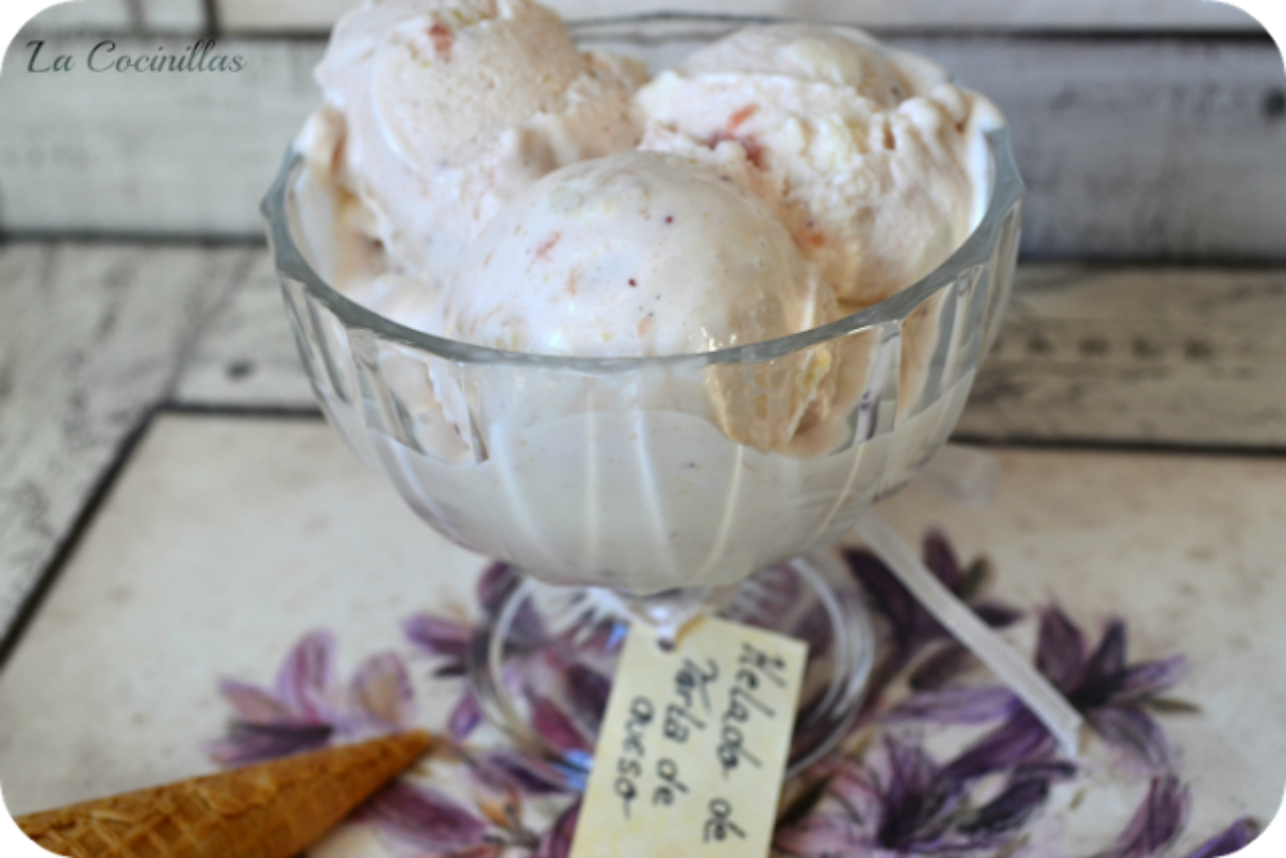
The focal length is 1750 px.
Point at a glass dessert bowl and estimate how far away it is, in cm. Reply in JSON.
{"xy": [656, 467], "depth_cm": 23.6}
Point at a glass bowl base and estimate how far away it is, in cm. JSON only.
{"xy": [589, 631], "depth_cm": 31.6}
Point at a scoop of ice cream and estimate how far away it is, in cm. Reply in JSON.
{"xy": [652, 284], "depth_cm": 23.4}
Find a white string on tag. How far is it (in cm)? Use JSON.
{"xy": [975, 633], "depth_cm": 29.3}
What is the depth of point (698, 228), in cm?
23.6
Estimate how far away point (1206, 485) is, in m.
0.33
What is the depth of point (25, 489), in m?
0.34
